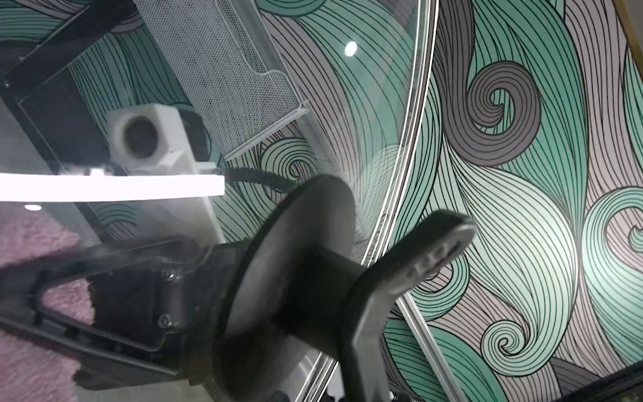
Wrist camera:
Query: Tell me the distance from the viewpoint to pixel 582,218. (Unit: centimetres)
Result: approximately 58.7 cm
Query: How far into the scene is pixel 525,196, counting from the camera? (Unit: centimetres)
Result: approximately 60.2 cm
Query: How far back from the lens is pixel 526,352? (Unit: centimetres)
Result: approximately 65.6 cm
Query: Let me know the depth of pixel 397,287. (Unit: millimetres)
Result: approximately 80 mm
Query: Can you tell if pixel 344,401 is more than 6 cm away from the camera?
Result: yes
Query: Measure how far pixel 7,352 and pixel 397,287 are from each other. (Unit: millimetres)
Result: approximately 144 mm
